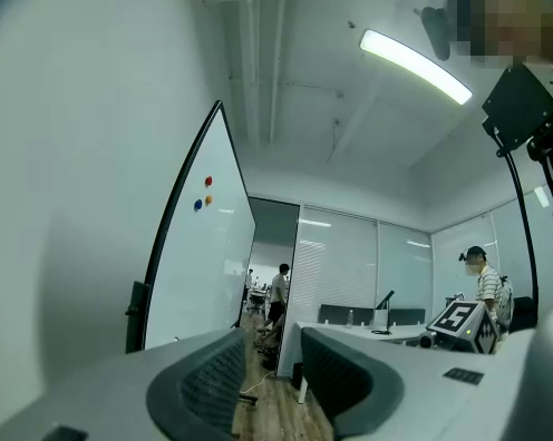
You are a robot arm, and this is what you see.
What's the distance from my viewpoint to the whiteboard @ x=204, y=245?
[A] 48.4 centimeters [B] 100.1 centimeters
[A]
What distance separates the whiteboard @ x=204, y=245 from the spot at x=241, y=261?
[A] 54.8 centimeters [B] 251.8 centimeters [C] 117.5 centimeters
[A]
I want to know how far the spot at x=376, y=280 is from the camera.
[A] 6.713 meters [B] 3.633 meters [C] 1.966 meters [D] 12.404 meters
[C]
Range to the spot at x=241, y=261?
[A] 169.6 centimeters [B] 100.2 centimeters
[B]
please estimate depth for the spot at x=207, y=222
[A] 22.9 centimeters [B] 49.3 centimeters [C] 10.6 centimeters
[B]
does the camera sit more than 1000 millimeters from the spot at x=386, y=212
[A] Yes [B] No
[A]
